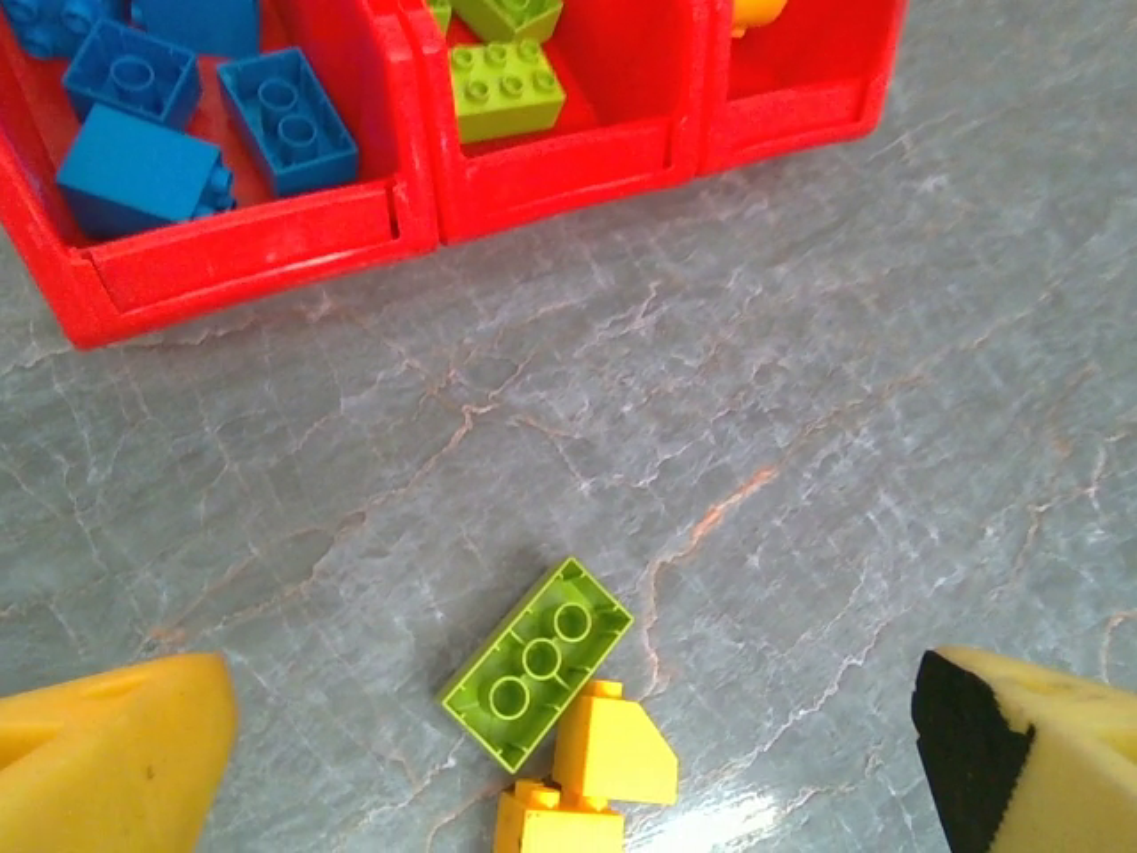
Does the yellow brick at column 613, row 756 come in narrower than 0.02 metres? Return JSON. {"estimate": false}
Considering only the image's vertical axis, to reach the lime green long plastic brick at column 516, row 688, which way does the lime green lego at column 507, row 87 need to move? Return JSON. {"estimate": "down"}
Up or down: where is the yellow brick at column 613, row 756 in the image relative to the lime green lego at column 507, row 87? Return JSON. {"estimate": "down"}
